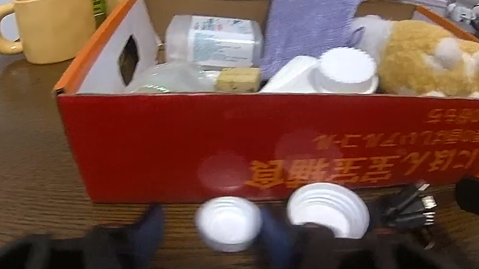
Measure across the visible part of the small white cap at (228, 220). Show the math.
True span ≈ 2.8 cm
Edges: (228, 196), (228, 252)
Span in pixels = 252 - 196 = 56 px
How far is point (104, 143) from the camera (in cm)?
14.9
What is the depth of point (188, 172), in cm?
16.1
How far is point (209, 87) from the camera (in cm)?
18.9
